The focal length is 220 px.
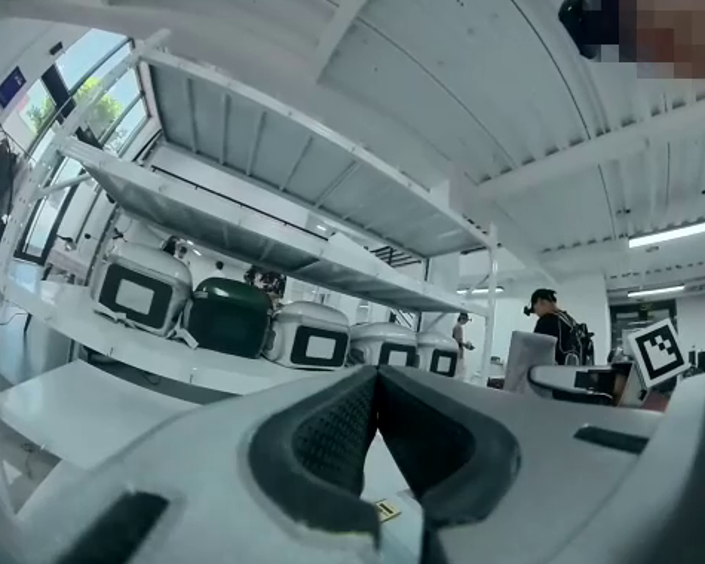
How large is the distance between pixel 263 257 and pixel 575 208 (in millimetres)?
3365

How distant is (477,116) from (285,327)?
2033 millimetres

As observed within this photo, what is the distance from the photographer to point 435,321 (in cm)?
153.4

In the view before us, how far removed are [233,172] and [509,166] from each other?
243.0 centimetres

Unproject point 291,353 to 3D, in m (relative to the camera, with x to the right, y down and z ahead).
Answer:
(-0.221, 0.263, 0.798)

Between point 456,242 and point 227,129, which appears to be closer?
point 227,129

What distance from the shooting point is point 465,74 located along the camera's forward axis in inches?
41.52

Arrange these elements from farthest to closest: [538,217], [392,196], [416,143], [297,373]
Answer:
[538,217] → [416,143] → [392,196] → [297,373]

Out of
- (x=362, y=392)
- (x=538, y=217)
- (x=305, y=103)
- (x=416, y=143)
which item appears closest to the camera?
(x=362, y=392)

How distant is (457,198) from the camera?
191.9 cm

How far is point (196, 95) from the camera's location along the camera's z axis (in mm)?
608

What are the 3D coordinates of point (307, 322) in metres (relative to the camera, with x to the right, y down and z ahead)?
(-0.168, 0.155, 0.842)

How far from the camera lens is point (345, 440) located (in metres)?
0.09

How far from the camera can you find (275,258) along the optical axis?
3.595 feet

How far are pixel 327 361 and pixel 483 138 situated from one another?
2.14 metres

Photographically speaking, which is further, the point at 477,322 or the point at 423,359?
the point at 477,322

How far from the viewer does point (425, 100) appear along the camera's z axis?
136.9 cm

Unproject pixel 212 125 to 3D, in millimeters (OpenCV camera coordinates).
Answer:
(-642, -674, 774)

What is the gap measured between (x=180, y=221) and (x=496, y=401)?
3.906 feet

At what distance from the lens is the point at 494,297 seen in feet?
3.80

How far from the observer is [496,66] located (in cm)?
90.0

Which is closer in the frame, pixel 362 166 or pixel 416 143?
pixel 362 166

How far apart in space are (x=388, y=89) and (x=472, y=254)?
407.9cm
